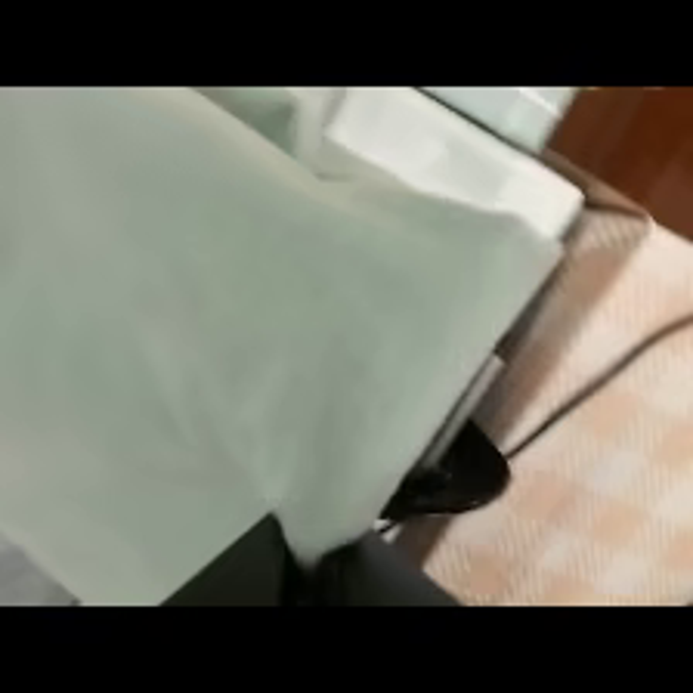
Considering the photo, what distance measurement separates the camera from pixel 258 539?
16.3 cm

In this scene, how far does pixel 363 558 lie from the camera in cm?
15.2

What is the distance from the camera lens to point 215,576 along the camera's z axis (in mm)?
141
